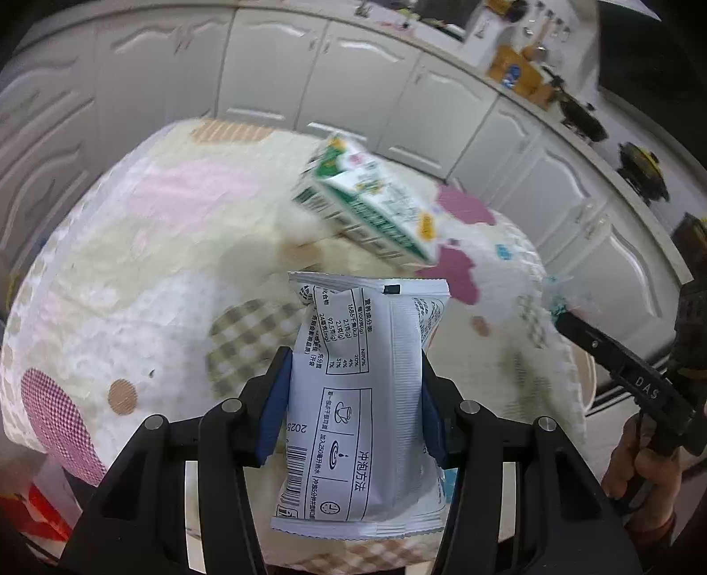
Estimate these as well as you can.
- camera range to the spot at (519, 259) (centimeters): 33
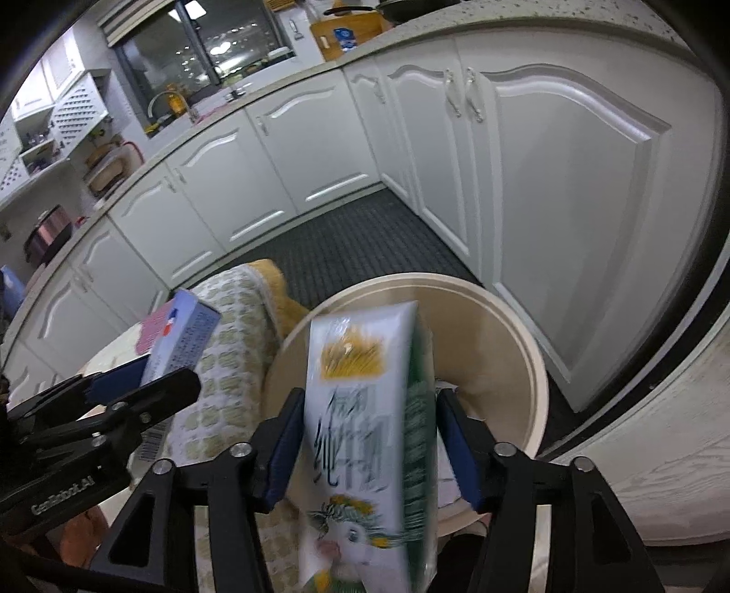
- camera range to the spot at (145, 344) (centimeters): 29
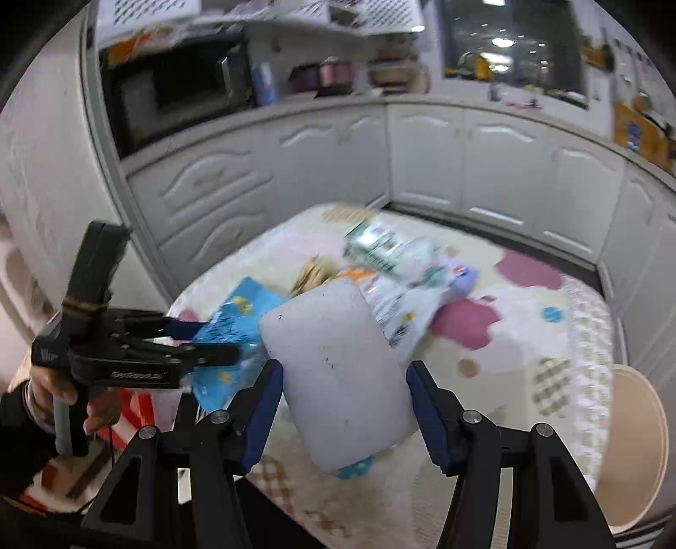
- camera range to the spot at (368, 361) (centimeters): 11
